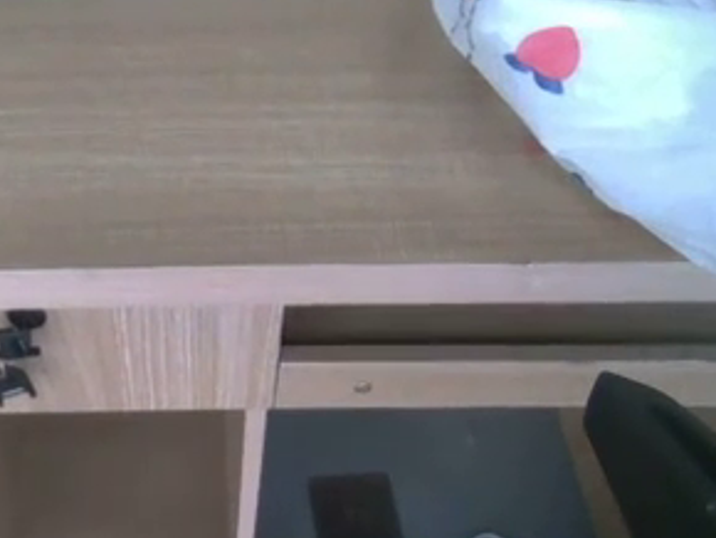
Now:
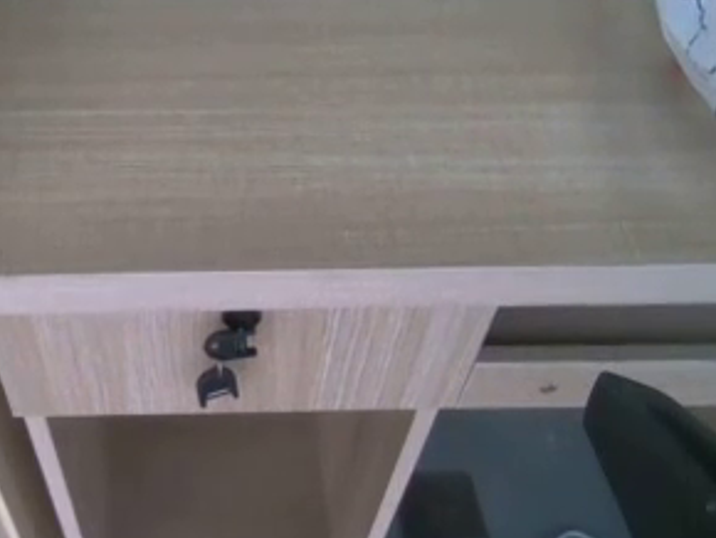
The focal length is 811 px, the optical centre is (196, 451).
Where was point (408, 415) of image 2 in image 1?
[239, 416]
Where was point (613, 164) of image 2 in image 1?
[400, 163]
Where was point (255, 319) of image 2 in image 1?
[40, 318]
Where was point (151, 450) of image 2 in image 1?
[57, 451]
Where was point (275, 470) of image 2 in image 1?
[179, 471]
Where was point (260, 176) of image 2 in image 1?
[42, 175]
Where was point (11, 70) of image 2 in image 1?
out of view
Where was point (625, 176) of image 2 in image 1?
[410, 175]
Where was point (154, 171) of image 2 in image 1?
out of view
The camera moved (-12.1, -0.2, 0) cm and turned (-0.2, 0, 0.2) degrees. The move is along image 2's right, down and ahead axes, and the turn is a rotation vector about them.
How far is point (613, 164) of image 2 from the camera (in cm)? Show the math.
Same point in image 1: (400, 163)
Lens distortion: small
Without the rotation = (400, 163) rotated by (0.2, 0, -0.2) degrees = (399, 159)
Disparity in x = 399 - 613 = -214 px
Pixels from centre = 399 - 196 = 203 px
Depth = (focal length * move right - pixels from centre * move ahead) / disparity = (811 * (-12.1) - 203 * 0) / (-214) = (-9813.1 - 0) / (-214) = -9813.1 / (-214) = 45.9 cm
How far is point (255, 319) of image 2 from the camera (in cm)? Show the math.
Same point in image 1: (40, 318)
Lens distortion: small
Without the rotation = (40, 318) rotated by (0.2, 0, -0.2) degrees = (39, 316)
Disparity in x = 39 - 255 = -216 px
Pixels from centre = 39 - 196 = -157 px
Depth = (focal length * move right - pixels from centre * move ahead) / disparity = (811 * (-12.1) - (-157) * 0) / (-216) = (-9813.1 - 0) / (-216) = -9813.1 / (-216) = 45.4 cm
